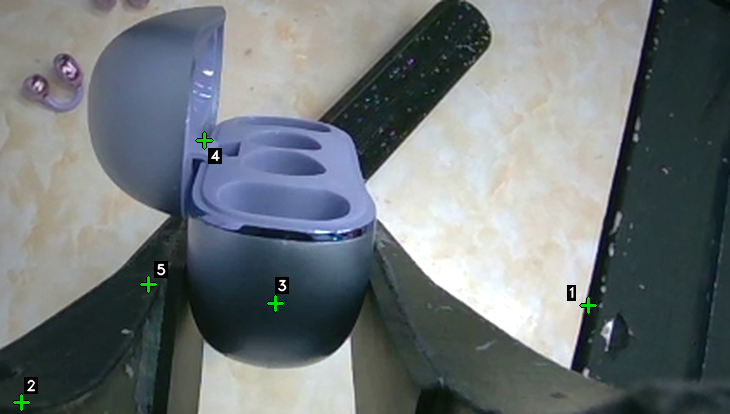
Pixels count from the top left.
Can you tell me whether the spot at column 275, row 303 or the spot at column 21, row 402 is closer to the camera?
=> The spot at column 21, row 402
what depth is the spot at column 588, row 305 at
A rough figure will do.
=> Around 0.43 meters
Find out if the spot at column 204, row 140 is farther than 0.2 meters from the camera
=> No
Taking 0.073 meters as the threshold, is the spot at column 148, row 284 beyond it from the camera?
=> Yes
